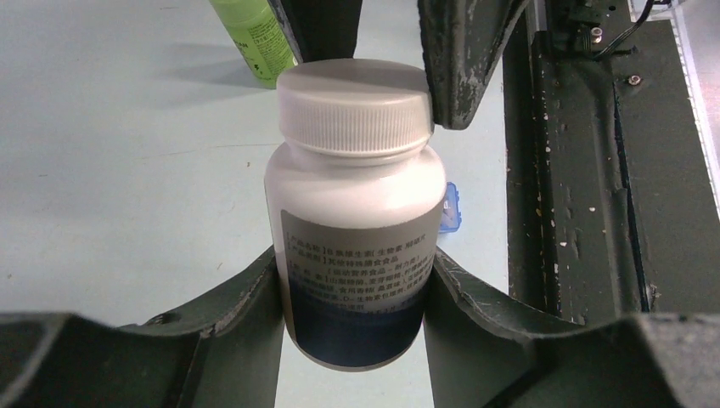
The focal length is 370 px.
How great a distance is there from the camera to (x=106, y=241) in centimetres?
34.4

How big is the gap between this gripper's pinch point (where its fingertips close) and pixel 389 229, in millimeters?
64

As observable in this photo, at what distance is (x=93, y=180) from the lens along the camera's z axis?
37.0 cm

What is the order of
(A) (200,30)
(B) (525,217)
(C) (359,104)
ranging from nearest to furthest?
(C) (359,104), (B) (525,217), (A) (200,30)

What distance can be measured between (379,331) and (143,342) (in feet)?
0.232

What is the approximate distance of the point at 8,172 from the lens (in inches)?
15.32

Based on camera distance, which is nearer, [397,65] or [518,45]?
[397,65]

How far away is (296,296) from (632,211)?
29.5 cm

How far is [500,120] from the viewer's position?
33.5 cm

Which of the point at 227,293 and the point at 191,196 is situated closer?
the point at 227,293

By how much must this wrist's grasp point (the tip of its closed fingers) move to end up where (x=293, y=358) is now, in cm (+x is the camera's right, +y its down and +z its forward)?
(-5.3, 10.1, 13.6)

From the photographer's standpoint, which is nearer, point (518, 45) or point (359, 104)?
point (359, 104)

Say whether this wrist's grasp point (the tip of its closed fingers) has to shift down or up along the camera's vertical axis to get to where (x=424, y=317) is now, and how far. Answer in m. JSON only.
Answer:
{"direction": "down", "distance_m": 0.022}

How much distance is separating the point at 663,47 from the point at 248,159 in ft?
1.306

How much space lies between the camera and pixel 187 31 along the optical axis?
0.425 meters

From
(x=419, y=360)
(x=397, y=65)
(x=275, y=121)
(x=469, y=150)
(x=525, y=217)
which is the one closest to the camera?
(x=397, y=65)

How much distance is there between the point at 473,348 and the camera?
0.266ft

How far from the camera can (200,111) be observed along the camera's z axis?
1.252 feet

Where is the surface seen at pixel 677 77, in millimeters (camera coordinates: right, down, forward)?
(276, -111, 317)

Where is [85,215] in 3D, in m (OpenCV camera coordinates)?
(-0.274, 0.011, 0.357)

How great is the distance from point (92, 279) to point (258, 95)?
23.4 cm

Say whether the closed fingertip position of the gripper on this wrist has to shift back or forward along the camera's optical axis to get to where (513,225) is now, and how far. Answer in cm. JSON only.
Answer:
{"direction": "forward", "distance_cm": 15.5}

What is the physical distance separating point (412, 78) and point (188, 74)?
0.392 meters

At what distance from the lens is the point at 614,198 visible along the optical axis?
29.1 centimetres

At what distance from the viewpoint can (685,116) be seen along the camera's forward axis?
0.304 meters

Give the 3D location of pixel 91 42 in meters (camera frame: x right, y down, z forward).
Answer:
(-0.331, -0.198, 0.442)

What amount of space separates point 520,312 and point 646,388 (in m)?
0.042
